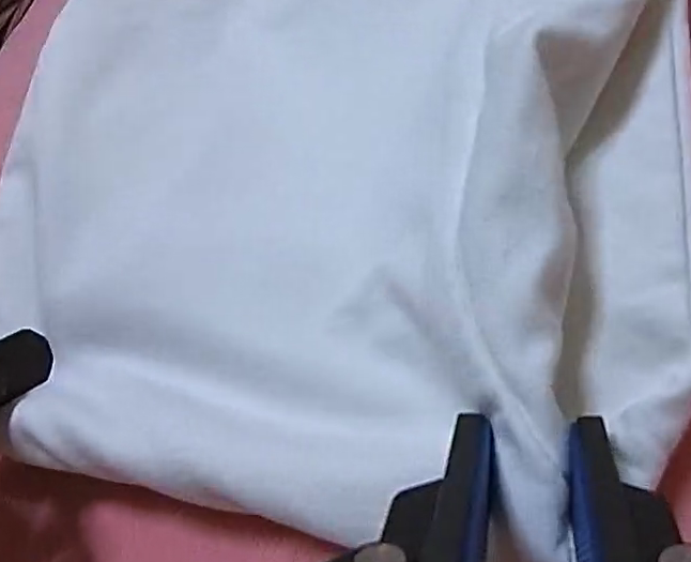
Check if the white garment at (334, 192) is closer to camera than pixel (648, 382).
No
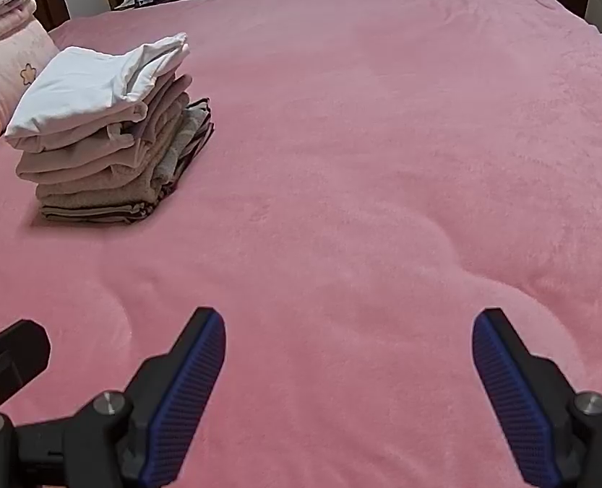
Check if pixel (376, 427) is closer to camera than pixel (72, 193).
Yes
